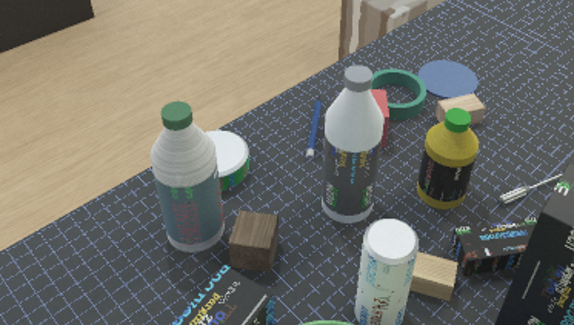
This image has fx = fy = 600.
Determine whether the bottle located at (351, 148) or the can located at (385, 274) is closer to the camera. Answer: can
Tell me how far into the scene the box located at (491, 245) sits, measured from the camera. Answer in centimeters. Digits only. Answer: 69.1
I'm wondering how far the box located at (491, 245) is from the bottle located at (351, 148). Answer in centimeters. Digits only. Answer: 20.2
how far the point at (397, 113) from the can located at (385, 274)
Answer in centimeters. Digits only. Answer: 35.6
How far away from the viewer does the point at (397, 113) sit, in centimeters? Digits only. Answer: 87.4
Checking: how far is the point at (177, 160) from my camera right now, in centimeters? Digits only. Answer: 63.2
